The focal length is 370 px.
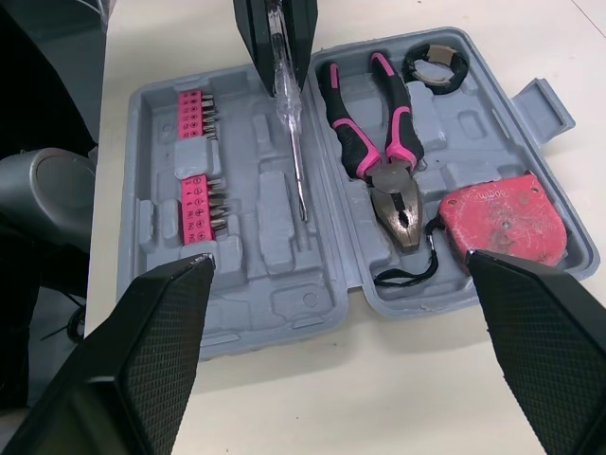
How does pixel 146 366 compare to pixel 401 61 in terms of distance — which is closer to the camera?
pixel 146 366

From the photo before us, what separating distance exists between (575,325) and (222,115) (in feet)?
0.815

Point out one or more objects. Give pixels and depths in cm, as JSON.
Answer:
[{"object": "red tape measure", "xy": [503, 218], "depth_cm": 19.7}, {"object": "small black tape roll", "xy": [436, 65], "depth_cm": 26.5}]

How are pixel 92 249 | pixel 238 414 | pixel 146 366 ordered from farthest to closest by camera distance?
1. pixel 92 249
2. pixel 238 414
3. pixel 146 366

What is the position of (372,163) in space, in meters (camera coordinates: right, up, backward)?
(0.041, 0.039, -0.220)

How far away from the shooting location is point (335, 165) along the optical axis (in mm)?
222

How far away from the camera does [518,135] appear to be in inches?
8.89

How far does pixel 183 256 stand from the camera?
209 millimetres

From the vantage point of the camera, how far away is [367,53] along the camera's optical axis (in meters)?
0.267

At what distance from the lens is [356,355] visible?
201mm

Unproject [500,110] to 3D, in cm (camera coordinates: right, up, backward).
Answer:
(12.6, 7.6, -23.6)

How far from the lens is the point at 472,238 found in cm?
19.2

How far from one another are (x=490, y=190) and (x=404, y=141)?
5.5cm

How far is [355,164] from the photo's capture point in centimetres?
22.1

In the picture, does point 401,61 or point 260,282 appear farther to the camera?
point 401,61

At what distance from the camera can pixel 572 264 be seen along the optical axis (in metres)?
0.194

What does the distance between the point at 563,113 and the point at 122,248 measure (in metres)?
0.261

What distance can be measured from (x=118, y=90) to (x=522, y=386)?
33.4 centimetres
